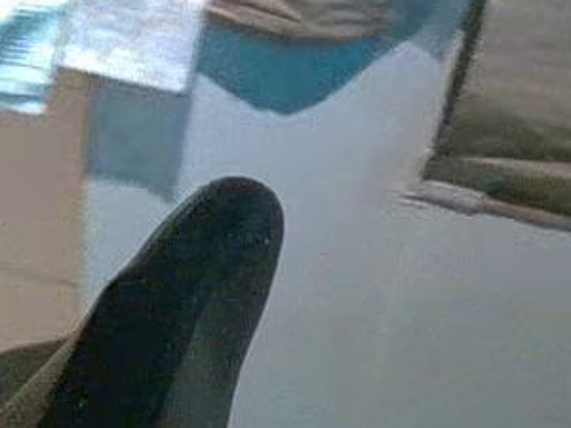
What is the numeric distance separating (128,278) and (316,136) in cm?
41.0

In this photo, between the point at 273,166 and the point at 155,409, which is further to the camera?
the point at 273,166

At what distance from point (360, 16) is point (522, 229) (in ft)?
0.64

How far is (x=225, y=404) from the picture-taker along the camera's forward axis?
8.4 centimetres

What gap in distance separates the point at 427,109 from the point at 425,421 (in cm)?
29.9

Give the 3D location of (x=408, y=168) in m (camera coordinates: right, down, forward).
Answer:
(0.080, -0.029, 0.490)

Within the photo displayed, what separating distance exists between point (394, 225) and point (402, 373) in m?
0.15

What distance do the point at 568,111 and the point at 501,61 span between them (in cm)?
5.5

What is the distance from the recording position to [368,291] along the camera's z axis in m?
0.56

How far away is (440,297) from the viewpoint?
554mm

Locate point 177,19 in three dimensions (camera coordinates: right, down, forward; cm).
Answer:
(-5.7, -10.4, 41.6)

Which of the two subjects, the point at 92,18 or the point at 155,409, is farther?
the point at 92,18

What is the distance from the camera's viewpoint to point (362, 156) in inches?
19.26

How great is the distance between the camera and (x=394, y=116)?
47.0cm

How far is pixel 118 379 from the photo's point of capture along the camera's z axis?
0.211 ft

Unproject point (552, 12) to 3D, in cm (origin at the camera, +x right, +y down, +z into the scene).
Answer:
(14.4, -10.8, 39.7)

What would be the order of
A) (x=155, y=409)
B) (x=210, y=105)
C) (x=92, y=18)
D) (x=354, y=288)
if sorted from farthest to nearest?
(x=354, y=288), (x=210, y=105), (x=92, y=18), (x=155, y=409)

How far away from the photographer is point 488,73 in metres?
0.42

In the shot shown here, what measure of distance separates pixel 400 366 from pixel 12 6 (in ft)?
1.25

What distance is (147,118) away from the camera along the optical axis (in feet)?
1.60

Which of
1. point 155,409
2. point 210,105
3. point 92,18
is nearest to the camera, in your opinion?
point 155,409

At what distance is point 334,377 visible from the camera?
2.032 feet
